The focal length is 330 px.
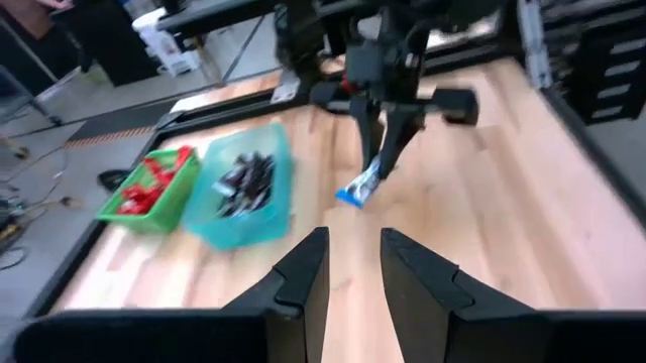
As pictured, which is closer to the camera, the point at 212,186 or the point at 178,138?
the point at 212,186

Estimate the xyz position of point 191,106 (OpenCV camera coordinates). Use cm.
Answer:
(-33.3, -19.3, 80.6)

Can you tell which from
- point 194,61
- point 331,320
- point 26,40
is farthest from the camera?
point 26,40

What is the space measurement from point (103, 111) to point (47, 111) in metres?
0.67

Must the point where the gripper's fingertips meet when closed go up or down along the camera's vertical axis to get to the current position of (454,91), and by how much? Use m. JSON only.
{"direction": "up", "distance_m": 0.109}

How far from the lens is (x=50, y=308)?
46.7cm

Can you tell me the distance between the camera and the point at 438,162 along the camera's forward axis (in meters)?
0.44

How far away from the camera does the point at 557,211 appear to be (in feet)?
1.12

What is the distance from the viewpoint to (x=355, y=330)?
0.32m

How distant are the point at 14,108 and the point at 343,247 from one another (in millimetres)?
4566

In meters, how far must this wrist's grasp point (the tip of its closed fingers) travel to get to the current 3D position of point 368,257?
0.27

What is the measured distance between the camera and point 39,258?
2.07m

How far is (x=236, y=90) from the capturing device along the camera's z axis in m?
0.79

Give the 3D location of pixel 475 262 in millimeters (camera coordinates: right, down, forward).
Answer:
(151, 79, 329)

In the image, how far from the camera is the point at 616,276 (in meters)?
0.28

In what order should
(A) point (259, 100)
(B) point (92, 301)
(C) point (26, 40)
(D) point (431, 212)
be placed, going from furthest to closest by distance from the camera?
(C) point (26, 40), (A) point (259, 100), (B) point (92, 301), (D) point (431, 212)

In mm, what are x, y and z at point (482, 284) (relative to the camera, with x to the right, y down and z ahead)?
(33, 21, 68)

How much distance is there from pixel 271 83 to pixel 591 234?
2.124 feet

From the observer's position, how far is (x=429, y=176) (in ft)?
1.40

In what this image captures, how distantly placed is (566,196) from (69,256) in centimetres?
69.7

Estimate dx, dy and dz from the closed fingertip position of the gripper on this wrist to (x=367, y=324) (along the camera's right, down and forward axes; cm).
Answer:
(3.1, 11.8, 21.0)

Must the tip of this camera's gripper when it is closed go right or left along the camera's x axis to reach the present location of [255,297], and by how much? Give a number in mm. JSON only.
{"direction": "left", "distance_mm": 23}

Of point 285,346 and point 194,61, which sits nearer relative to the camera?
point 285,346

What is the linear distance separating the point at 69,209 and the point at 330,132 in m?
2.67

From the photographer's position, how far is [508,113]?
463 mm

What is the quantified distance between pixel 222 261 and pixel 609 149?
0.49m

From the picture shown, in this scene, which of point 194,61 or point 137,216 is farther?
point 194,61
